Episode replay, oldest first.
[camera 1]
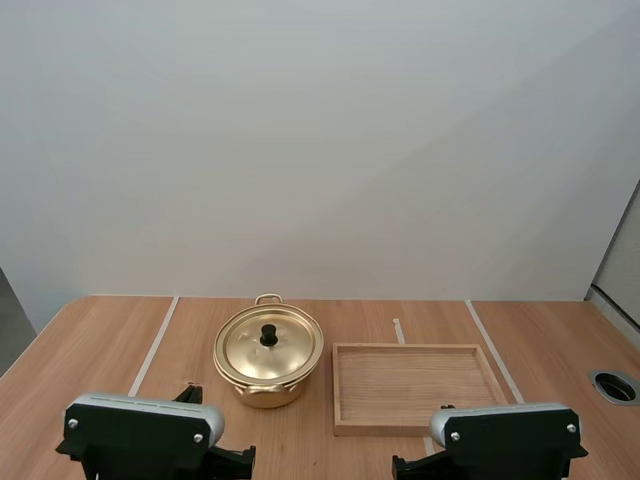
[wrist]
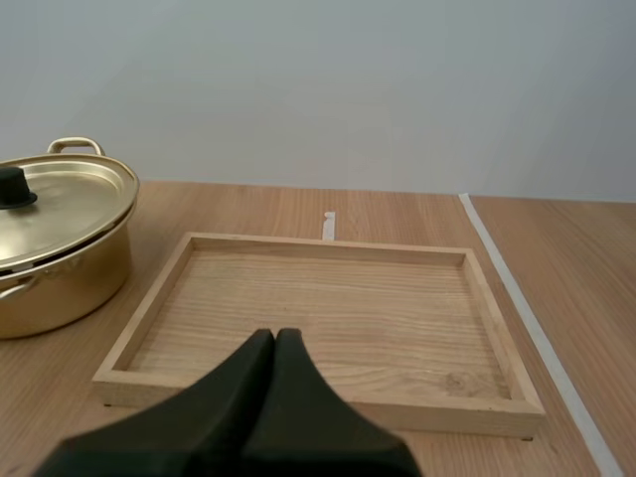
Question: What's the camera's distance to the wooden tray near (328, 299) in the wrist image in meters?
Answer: about 0.307 m

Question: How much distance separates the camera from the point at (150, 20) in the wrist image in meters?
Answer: about 0.385 m

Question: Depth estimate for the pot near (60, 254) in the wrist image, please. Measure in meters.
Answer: about 0.246 m

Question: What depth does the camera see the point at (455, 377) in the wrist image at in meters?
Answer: about 0.250 m

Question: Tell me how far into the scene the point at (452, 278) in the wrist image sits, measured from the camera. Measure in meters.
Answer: about 0.333 m

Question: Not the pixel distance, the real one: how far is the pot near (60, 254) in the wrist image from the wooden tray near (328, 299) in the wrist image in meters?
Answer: about 0.188 m

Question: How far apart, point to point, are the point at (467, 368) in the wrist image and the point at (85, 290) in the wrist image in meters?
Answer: about 0.276 m

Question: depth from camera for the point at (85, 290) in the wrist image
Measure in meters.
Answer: about 0.280 m

